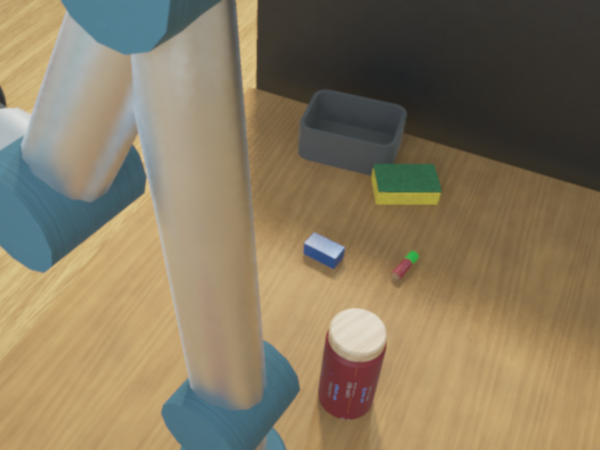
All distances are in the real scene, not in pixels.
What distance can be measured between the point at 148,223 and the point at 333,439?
40.6 centimetres

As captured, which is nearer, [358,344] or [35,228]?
[35,228]

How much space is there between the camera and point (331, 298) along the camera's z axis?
35.39 inches

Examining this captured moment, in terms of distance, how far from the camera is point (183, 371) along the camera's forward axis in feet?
2.649

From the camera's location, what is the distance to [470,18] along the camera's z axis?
103.2cm

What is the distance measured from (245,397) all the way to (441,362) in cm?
34.7

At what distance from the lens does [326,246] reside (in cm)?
93.3

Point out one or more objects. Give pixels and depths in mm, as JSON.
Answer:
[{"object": "sponge", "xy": [405, 184], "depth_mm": 1019}, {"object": "bin", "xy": [354, 124], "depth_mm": 1155}, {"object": "jar", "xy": [352, 363], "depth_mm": 699}, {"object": "block", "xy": [323, 250], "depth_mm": 928}]

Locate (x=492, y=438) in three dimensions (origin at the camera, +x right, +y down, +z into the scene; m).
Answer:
(0.210, 0.234, 0.773)

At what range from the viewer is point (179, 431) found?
607 mm

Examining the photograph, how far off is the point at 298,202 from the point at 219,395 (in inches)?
19.70

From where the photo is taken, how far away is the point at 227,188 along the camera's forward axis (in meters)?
0.422

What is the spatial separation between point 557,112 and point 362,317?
0.548 m

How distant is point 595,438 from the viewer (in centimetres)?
78.2

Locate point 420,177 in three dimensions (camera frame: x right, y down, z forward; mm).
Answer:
(178, -70, 1032)

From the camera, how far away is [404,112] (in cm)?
109.8

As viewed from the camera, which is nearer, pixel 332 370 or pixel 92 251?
pixel 332 370

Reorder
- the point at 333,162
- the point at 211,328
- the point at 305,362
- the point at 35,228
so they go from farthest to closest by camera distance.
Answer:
1. the point at 333,162
2. the point at 305,362
3. the point at 211,328
4. the point at 35,228
